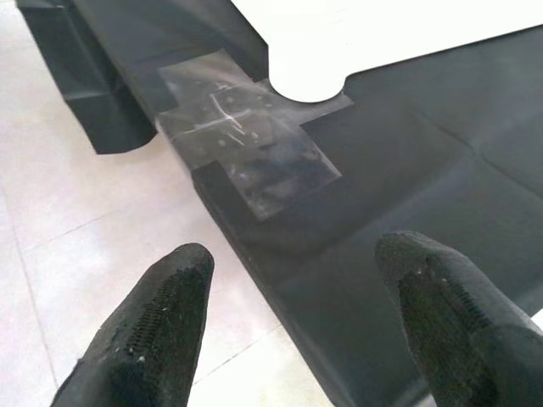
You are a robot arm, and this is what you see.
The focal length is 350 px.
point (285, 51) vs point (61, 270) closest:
point (285, 51)
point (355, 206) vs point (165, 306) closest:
point (165, 306)
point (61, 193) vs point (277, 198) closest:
point (277, 198)
